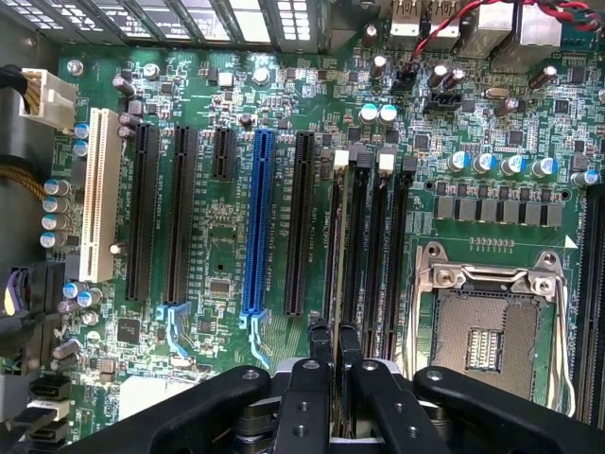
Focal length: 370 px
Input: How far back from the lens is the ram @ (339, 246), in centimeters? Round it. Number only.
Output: 18
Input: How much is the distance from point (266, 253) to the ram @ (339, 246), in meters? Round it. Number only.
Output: 0.04
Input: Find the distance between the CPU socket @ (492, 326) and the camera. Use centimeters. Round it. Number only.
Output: 18
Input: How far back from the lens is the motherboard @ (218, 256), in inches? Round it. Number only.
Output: 8
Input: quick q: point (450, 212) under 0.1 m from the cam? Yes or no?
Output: No
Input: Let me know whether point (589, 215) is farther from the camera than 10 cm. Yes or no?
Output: Yes
